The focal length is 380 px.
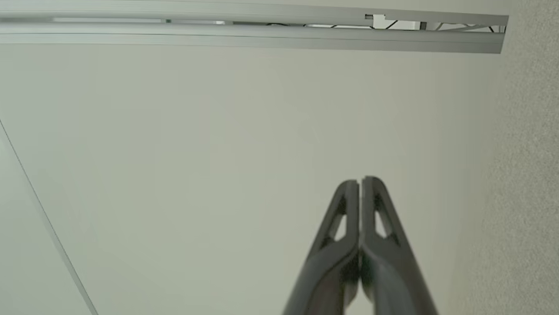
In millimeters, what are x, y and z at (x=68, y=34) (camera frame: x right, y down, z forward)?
(-332, -198, 650)

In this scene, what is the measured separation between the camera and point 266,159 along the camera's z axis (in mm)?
729

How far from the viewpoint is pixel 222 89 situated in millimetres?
664

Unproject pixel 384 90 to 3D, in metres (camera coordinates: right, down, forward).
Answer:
(0.176, -0.113, 0.613)

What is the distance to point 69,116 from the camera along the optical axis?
74.4 centimetres

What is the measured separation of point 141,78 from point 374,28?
39.7 centimetres

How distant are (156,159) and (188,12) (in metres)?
0.29

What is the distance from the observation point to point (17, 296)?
3.532 ft

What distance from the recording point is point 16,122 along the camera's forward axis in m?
0.77

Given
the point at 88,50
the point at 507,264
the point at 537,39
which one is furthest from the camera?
the point at 88,50

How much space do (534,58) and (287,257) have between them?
2.298 ft

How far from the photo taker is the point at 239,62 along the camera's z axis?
2.074 feet

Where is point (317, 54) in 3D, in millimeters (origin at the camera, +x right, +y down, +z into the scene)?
(59, -166, 596)

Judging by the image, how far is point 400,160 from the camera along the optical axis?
0.68m

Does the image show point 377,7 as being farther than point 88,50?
No

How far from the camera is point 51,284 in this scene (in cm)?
103.3

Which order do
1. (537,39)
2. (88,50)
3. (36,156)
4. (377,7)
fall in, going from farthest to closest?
(36,156), (88,50), (377,7), (537,39)

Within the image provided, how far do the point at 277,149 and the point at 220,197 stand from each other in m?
0.17

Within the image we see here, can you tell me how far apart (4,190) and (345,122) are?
71.0cm

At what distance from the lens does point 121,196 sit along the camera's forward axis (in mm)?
837

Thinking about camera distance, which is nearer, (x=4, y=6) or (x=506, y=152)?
(x=506, y=152)

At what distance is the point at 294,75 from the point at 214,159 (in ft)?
0.77

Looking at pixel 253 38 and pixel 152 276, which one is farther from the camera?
pixel 152 276
